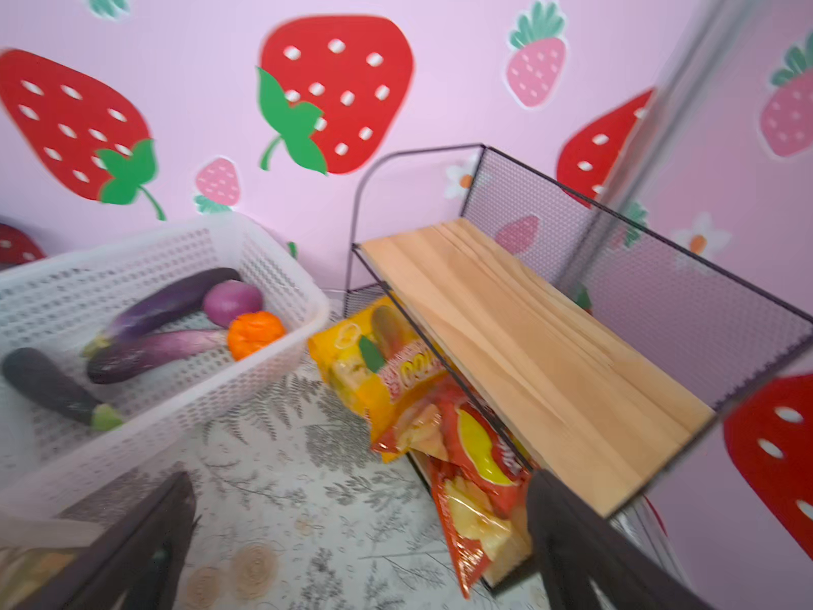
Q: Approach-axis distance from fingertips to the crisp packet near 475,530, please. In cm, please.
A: 9.8 cm
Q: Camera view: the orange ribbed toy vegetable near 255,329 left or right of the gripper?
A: Left
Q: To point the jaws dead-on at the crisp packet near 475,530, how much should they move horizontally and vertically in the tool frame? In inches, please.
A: Right: 3.6 in, down: 7.2 in
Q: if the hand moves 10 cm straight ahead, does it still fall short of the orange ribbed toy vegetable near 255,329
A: Yes
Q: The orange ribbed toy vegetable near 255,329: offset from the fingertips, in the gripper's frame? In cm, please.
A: Left: 11.9 cm, down: 12.5 cm, forward: 28.4 cm
